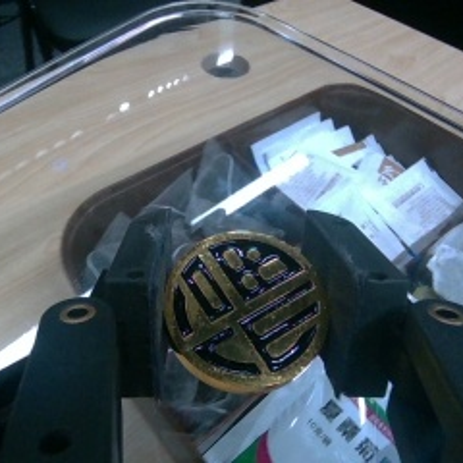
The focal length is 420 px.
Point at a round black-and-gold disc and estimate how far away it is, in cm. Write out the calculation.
Location: (244, 309)
Opposite edges: (245, 232), (245, 392)
Apparent size = 392 - 232 = 160 px
True size ≈ 3.6 cm
Depth = focal length * true size / apparent size = 420 * 3.6 / 160 = 9.4 cm
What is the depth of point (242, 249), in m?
0.098
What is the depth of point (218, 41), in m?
0.462
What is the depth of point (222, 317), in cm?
8.9
